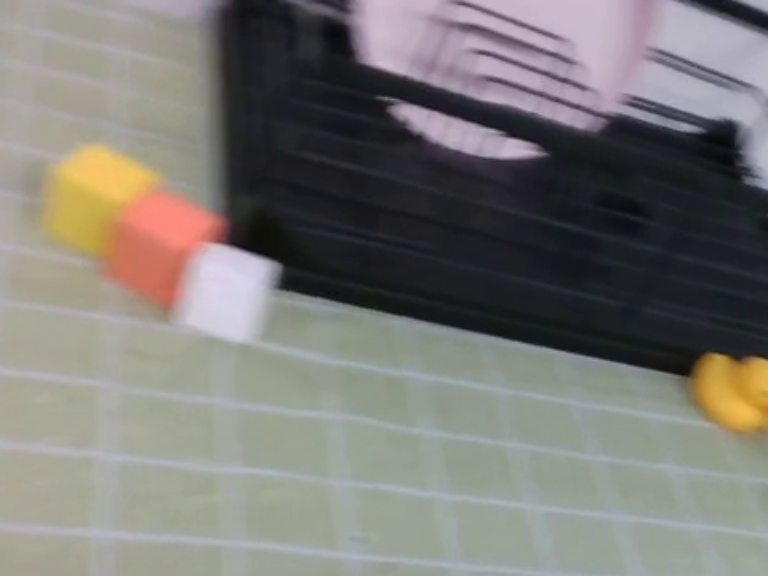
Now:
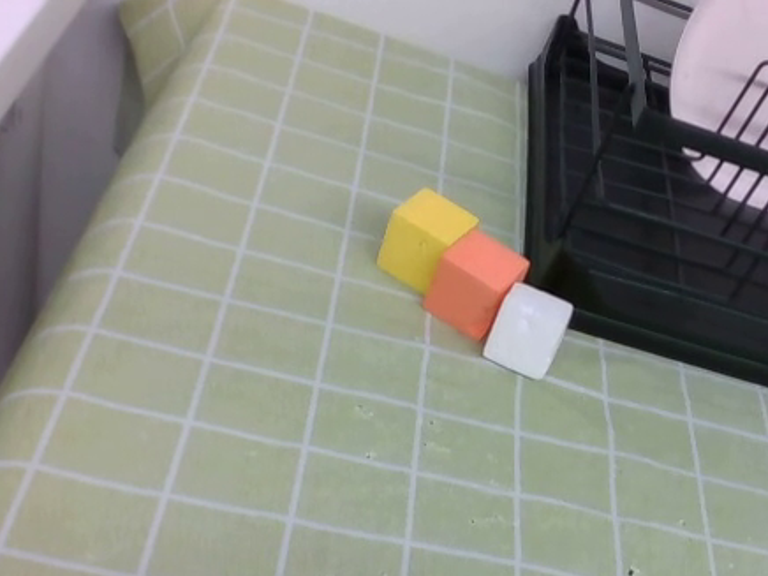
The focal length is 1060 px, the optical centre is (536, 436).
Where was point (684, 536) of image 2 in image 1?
[414, 494]
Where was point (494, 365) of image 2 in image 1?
[188, 332]
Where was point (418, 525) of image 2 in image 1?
[114, 514]
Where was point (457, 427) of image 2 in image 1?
[152, 402]
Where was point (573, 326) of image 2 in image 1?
[282, 286]
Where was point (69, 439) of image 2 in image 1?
out of view
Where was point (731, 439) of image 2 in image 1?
[457, 390]
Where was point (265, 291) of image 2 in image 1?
out of view
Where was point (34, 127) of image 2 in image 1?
out of view
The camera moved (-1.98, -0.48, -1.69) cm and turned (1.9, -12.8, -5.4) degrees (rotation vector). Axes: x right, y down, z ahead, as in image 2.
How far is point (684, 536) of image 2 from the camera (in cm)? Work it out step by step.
Match in image 1: (414, 494)
Lens distortion: small
Corrected for the turn = (414, 494) rotated by (-1.9, 12.8, 5.4) degrees = (645, 529)
Disparity in x = 645 - 684 = -39 px
Pixels from centre = 645 - 536 = 109 px
Depth = (focal length * move right - pixels from centre * move ahead) / disparity = (1060 * (-1.98) - 109 * (-1.69)) / (-39) = (-2098.8 - (-184.21)) / (-39) = -1914.59 / (-39) = 49.1 cm
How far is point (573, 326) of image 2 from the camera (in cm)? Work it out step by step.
Match in image 1: (282, 286)
Lens distortion: small
Corrected for the turn = (282, 286) rotated by (-1.9, 12.8, 5.4) degrees = (537, 314)
Disparity in x = 537 - 573 = -36 px
Pixels from centre = 537 - 536 = 1 px
Depth = (focal length * move right - pixels from centre * move ahead) / disparity = (1060 * (-1.98) - 1 * (-1.69)) / (-36) = (-2098.8 - (-1.69)) / (-36) = -2097.11 / (-36) = 58.3 cm
